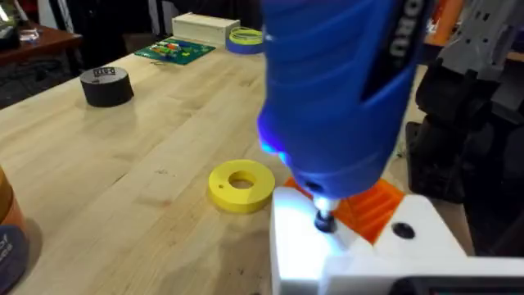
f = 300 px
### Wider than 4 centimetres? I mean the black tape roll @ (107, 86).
yep

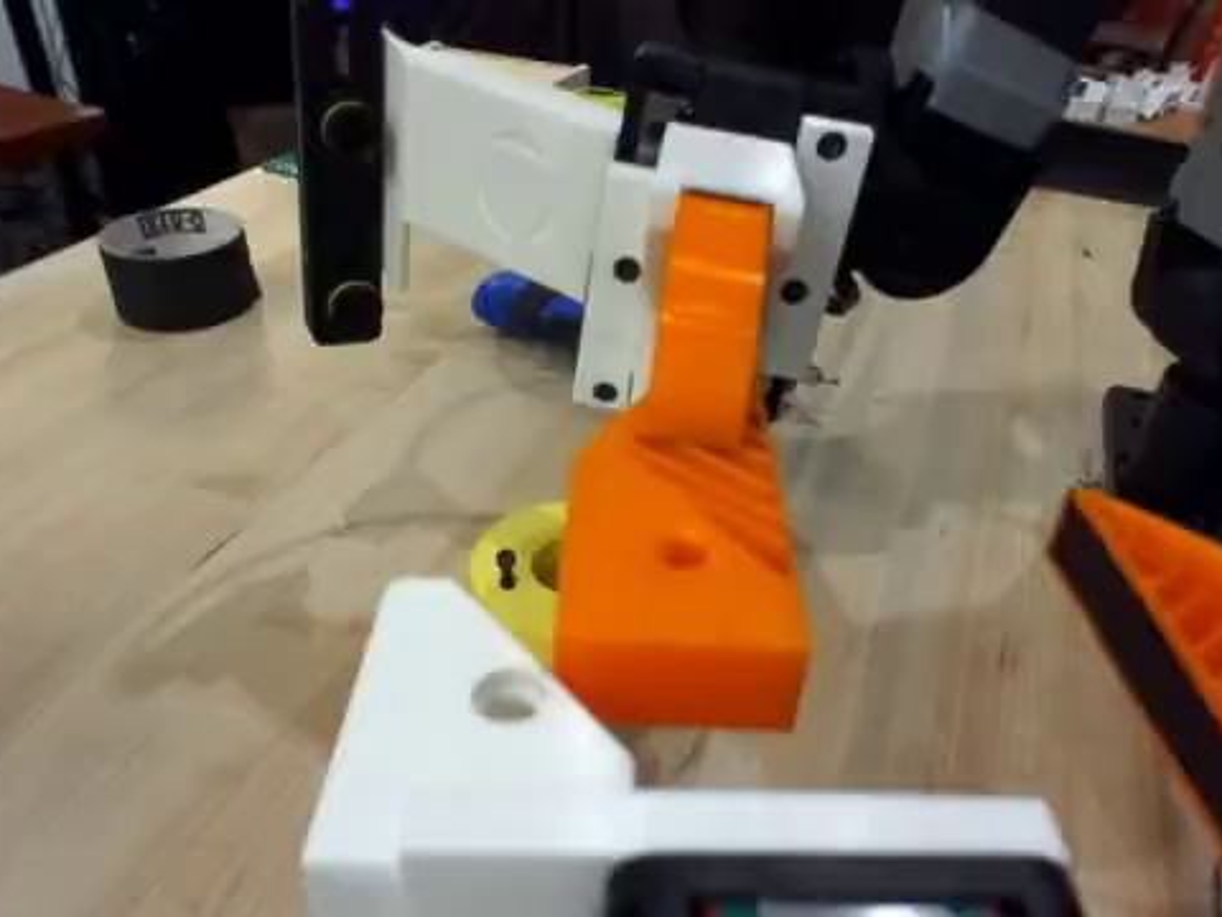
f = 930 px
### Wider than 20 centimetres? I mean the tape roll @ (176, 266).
nope

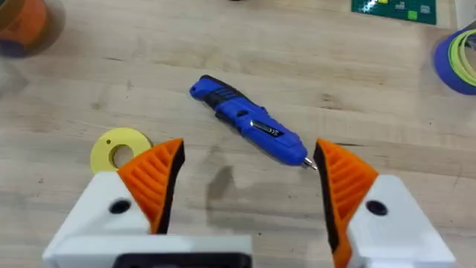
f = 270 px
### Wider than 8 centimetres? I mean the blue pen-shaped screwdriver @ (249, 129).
nope

